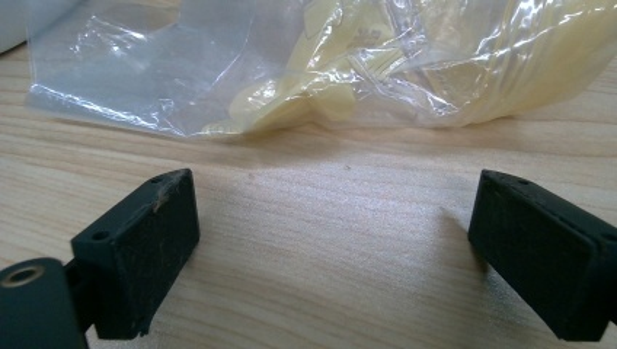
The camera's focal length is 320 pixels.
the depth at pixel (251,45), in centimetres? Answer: About 13.7 cm
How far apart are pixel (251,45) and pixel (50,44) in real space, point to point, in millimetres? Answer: About 88 mm
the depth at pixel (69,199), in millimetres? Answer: About 106 mm
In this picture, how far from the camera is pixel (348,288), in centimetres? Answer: About 9.4 cm
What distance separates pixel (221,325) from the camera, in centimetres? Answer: About 8.9 cm
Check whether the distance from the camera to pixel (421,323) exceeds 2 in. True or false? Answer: True
